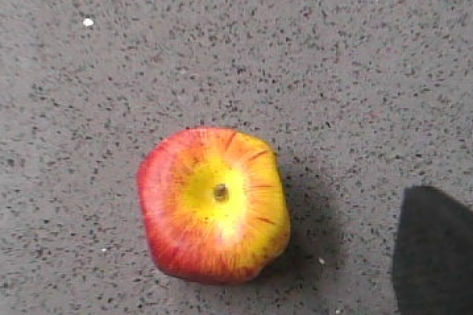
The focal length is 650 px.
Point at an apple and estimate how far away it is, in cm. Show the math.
Position in the image: (211, 187)
Endpoints: (199, 128), (228, 283)
Size in the image = √((228 − 199)² + (283 − 128)²) = 158 px
Real size ≈ 6.5 cm
Depth = focal length × real size / size in the image = 650 × 6.5 / 158 = 26.7 cm
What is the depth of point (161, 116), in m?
0.35
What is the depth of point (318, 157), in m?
0.34
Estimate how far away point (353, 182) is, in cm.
33.4
